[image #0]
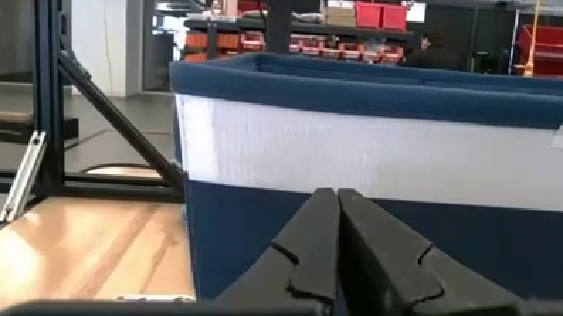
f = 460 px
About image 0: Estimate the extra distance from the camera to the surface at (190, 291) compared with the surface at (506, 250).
roughly 34.8 cm
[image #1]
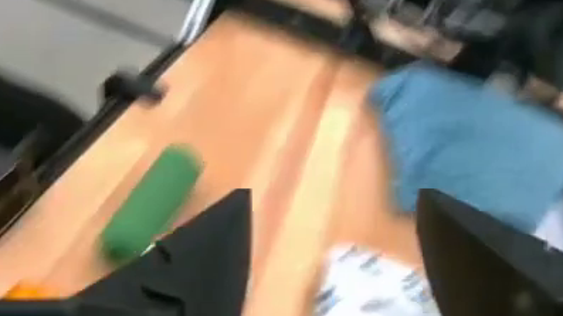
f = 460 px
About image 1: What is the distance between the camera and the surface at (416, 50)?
roughly 64.6 cm
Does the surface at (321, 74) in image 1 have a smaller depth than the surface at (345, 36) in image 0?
yes
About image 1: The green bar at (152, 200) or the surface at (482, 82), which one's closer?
the green bar at (152, 200)
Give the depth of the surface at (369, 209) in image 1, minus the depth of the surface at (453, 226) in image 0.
28.6 cm
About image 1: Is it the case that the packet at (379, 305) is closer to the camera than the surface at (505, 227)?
no
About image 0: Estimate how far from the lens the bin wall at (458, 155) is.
roughly 14.5 cm
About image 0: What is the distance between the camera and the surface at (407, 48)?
roughly 215.0 cm
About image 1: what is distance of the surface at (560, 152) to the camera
roughly 49.6 cm
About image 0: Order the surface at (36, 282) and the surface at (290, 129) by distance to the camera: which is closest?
the surface at (290, 129)
